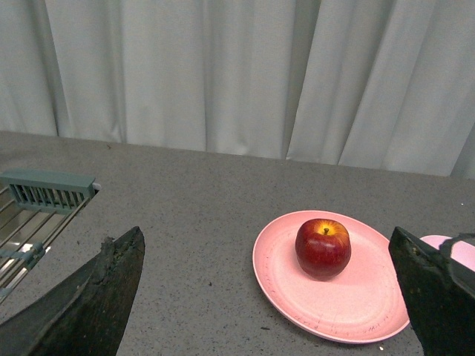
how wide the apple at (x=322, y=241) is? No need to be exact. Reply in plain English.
The breadth of the apple at (x=322, y=241) is about 0.07 m.
